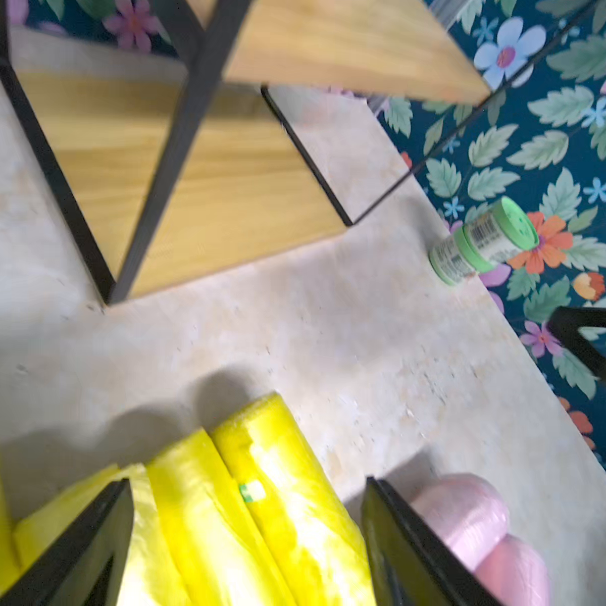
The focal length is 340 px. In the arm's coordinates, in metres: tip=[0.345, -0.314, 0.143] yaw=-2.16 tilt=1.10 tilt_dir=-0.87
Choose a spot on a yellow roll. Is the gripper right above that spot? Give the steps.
Yellow roll: at (312, 535)
Where the gripper would land: (172, 512)
Offset right in the picture: about 0.071 m
Offset up in the picture: about -0.009 m
Picture right, in the arm's axes = (cos(yaw), sin(yaw)) = (cos(-2.16), sin(-2.16)) = (-0.556, -0.831)
Picture up, in the arm's axes = (-sin(yaw), cos(yaw)) = (0.831, -0.556)
Move = offset right * picture right + offset up * picture up = 0.071 * (-0.556, -0.831) + (-0.009) * (0.831, -0.556) = (-0.047, -0.054) m
Target = tip + move = (0.345, -0.314) + (-0.047, -0.054) = (0.298, -0.368) m
Length of the move = sqrt((-0.047)^2 + (-0.054)^2) = 0.072 m
Lined up (within 0.02 m)? 0.072 >= 0.02, so no
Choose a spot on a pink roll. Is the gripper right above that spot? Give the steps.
Pink roll: at (460, 506)
Where the gripper would land: (172, 512)
Offset right in the picture: about 0.217 m
Offset up in the picture: about 0.007 m
Picture right, in the arm's axes = (cos(yaw), sin(yaw)) = (cos(-2.16), sin(-2.16)) = (-0.556, -0.831)
Picture up, in the arm's axes = (-sin(yaw), cos(yaw)) = (0.831, -0.556)
Move = offset right * picture right + offset up * picture up = 0.217 * (-0.556, -0.831) + 0.007 * (0.831, -0.556) = (-0.115, -0.184) m
Target = tip + move = (0.345, -0.314) + (-0.115, -0.184) = (0.230, -0.498) m
Length of the move = sqrt((-0.115)^2 + (-0.184)^2) = 0.217 m
Lined up (within 0.02 m)? 0.217 >= 0.02, so no
